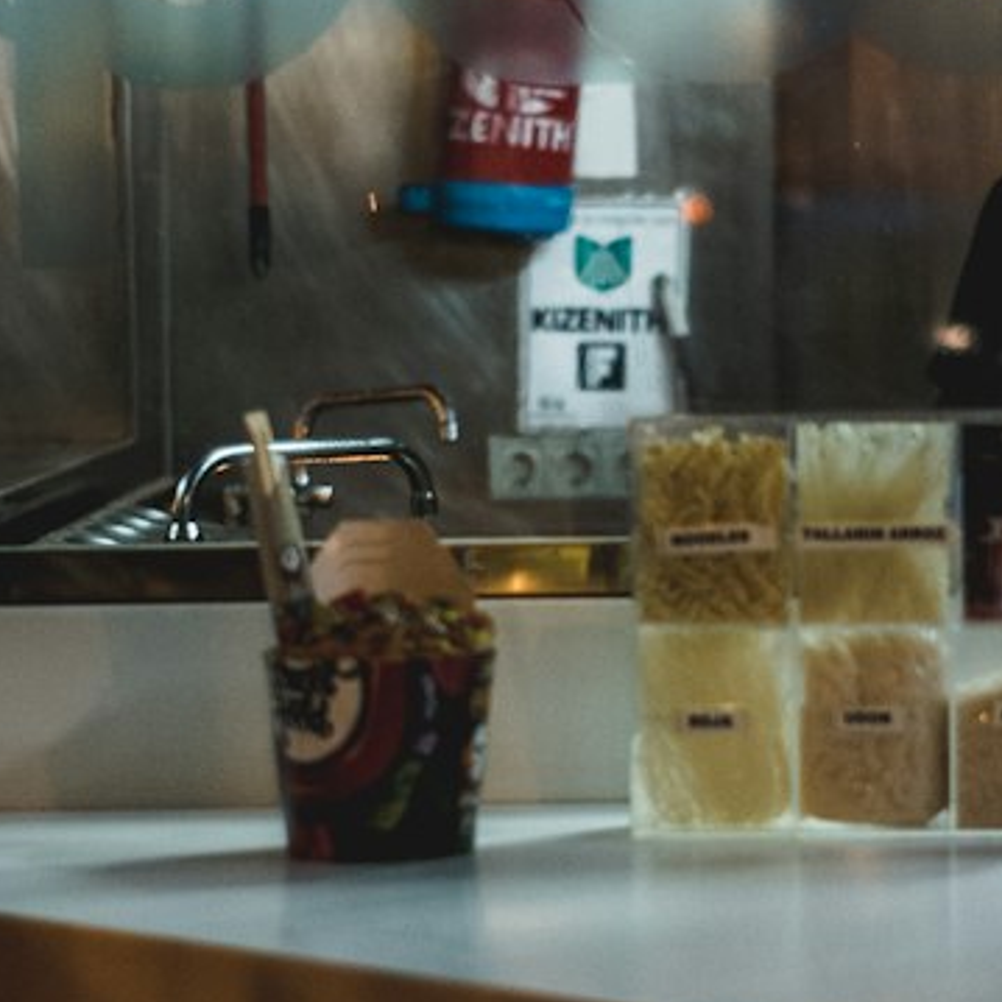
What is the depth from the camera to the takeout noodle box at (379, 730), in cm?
143.5
